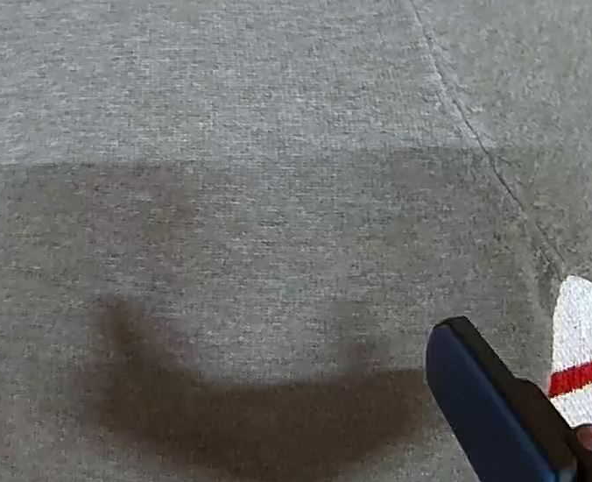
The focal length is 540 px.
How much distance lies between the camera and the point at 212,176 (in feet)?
0.555

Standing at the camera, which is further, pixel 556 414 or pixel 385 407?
pixel 385 407

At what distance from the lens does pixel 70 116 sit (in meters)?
0.167

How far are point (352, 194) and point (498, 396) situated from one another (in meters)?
0.094

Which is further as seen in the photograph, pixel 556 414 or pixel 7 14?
pixel 7 14

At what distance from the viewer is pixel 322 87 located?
176 millimetres

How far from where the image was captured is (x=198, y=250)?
0.546 ft

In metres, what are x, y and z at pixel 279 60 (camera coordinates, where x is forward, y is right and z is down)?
(0.176, -0.005, -0.060)

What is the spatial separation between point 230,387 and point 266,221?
0.053m

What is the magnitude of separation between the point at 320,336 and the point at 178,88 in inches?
3.64

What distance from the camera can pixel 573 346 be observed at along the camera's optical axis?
0.602 ft

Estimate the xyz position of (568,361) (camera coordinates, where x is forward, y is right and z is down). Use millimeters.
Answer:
(183, 104, 47)

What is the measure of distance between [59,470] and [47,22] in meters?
0.159

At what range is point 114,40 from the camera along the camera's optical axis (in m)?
0.171

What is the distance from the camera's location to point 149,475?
159mm

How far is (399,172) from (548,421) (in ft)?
0.350

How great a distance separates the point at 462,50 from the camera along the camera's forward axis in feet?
0.593

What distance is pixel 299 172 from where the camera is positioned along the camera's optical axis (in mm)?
172

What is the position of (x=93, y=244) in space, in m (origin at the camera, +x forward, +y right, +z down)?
(0.164, -0.064, 0.002)

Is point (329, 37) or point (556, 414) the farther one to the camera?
point (329, 37)

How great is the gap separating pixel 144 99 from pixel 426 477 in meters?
0.159
